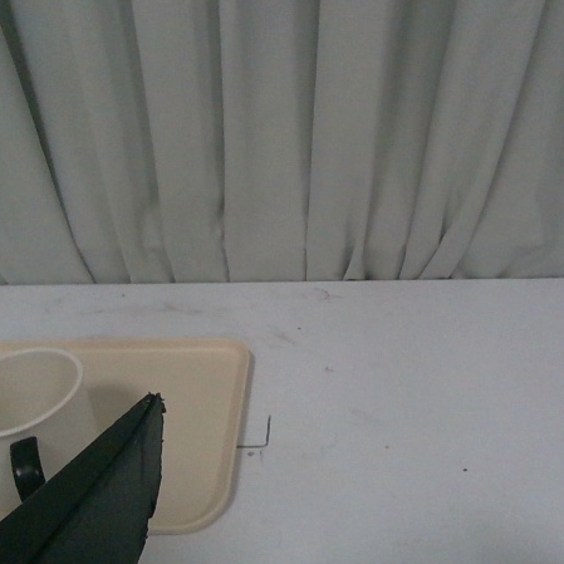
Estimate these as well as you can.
Q1. Compared with the jaws, is the mug on the left or the right?
A1. left

Q2. How far is the mug in front of your fingers, counting only the direction they point (centimeters)? Roughly is fine.
A2. 17 cm

